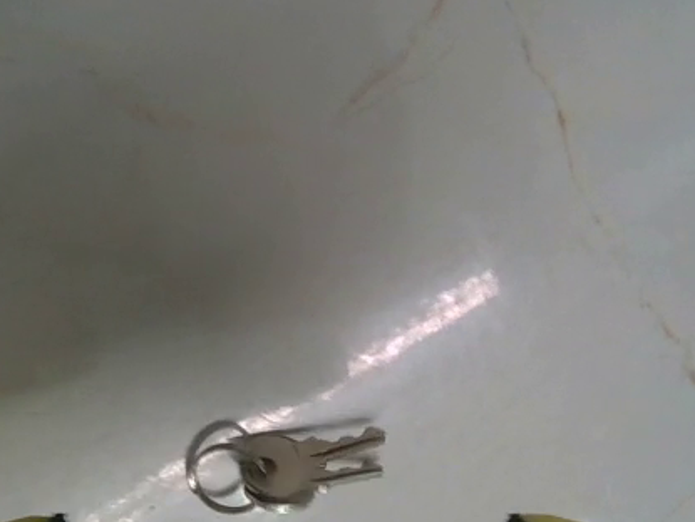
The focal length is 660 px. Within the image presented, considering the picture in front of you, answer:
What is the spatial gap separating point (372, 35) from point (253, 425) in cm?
7.6

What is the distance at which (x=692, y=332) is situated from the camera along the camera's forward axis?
0.524ft

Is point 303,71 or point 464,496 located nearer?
point 303,71

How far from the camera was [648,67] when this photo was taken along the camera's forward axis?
14.2cm

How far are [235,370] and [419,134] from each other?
0.057 meters

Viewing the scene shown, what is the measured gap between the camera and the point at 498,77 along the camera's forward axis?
13.1 centimetres

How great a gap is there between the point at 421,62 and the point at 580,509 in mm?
110

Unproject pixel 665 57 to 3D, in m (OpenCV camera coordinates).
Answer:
(0.064, -0.041, 0.143)

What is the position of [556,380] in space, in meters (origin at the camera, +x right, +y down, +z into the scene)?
(0.046, 0.027, 0.150)

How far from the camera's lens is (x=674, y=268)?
15.5cm

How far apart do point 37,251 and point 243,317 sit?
3.8 centimetres

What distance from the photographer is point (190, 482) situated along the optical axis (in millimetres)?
124

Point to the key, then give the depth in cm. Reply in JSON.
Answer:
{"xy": [298, 464], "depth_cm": 13.1}

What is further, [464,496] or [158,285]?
[464,496]

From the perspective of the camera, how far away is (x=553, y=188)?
14.0cm

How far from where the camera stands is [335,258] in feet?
0.415

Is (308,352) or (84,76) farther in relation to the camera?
(308,352)

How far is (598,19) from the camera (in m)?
0.136
